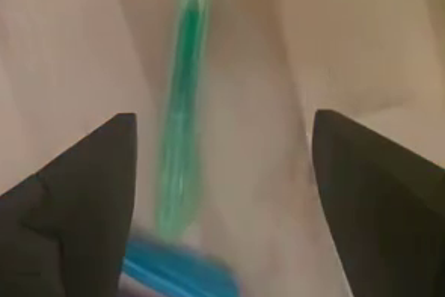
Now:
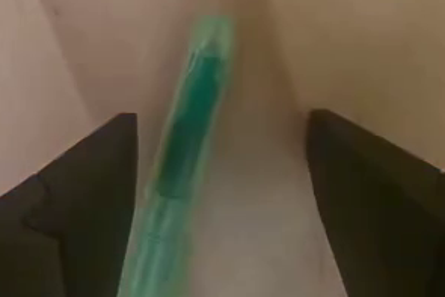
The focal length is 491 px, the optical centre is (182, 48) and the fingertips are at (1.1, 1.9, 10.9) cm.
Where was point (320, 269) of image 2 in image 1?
[292, 169]
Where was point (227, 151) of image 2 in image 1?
[226, 65]
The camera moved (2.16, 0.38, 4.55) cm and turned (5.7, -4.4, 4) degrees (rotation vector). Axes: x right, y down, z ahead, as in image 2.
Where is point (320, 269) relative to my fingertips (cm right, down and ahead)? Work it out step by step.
Same point in image 1: (292, 169)
Lens distortion: small
With the camera's turn undone = (292, 169) rotated by (-5.7, 4.4, -4) degrees = (347, 216)
Disparity in y = 216 − 269 = -53 px
Pixels from centre = 216 − 48 = 168 px
Depth = (focal length × move down − pixels from centre × move ahead) ÷ disparity = (491 × 0.38 − 168 × 4.55) ÷ (-53) = (186.58 − 764.4) ÷ (-53) = -577.82 ÷ (-53) = 10.9 cm
Right of the camera = (x − centre x) × depth ÷ focal length = (320 − 182) × 10.9 ÷ 491 = 3.1 cm
Down from the camera = (y − centre y) × depth ÷ focal length = (269 − 48) × 10.9 ÷ 491 = 4.9 cm
Offset = (right, down, depth) − fingertips = (3.1, 4.9, 10.9) − (1.1, 1.9, 10.9) = (2.0, 3.0, 0.0) cm
Would the fingertips close on that exact spot? no
